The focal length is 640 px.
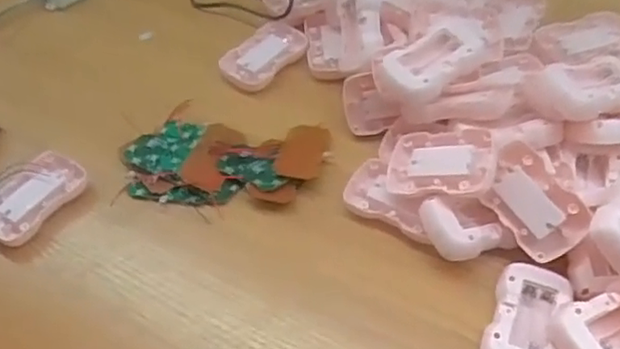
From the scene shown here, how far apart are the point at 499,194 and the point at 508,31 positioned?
215mm

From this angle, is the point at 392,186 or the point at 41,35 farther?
the point at 41,35

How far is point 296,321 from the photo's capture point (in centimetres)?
49.7

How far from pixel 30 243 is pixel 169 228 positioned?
0.396 feet

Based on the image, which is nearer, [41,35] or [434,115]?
[434,115]

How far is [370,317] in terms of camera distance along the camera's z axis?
49.7 centimetres

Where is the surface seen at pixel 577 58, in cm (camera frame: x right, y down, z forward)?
(25.6, -11.1, 61.5)

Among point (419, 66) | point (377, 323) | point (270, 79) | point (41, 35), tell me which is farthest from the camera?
point (41, 35)

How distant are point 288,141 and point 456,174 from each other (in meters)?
0.168

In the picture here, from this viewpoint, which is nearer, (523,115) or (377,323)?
(377,323)

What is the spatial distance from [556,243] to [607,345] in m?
0.083

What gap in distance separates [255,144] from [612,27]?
0.372m

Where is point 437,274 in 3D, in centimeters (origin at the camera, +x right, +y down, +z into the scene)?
(10.2, 8.0, 51.5)

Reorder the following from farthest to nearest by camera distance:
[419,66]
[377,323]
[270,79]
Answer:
[270,79] > [419,66] > [377,323]

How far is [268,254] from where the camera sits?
0.535m

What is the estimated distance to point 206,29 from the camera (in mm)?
728

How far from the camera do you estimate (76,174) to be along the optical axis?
59.3cm

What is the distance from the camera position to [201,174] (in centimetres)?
57.5

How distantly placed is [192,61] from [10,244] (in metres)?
0.273

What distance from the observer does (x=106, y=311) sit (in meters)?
0.509

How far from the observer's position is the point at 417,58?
55.1 centimetres

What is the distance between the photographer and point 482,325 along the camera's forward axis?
483mm

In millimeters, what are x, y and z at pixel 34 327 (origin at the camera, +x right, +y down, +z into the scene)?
(-215, 119, 500)
